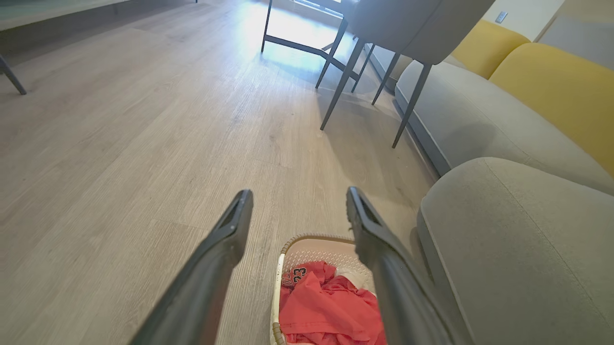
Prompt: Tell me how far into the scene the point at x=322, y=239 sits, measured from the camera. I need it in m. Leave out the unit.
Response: 0.51

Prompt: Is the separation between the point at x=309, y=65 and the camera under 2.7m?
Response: Yes.

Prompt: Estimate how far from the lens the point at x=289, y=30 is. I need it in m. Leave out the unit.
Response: 2.15

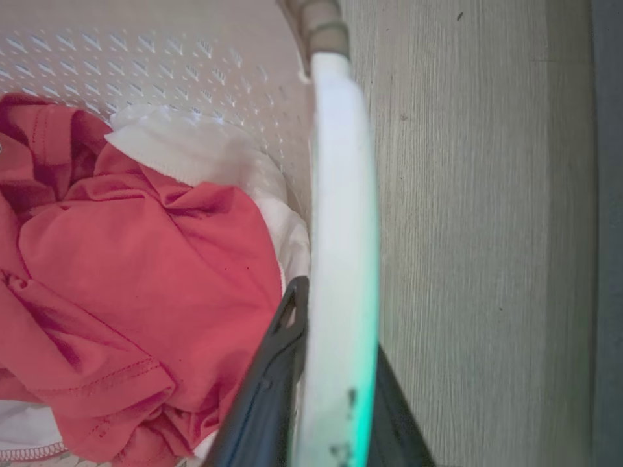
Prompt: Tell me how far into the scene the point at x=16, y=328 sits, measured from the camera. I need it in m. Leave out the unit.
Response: 0.15

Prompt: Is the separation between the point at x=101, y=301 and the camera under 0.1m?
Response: No.

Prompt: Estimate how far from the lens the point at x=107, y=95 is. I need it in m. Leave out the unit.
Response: 0.17

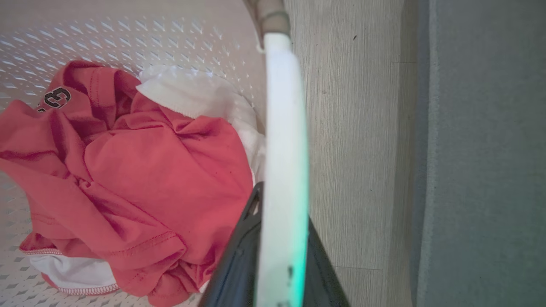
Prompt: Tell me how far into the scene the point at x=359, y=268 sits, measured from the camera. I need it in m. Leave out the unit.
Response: 0.29

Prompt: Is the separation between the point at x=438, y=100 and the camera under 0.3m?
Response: Yes.

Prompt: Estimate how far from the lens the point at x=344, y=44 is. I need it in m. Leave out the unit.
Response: 0.33

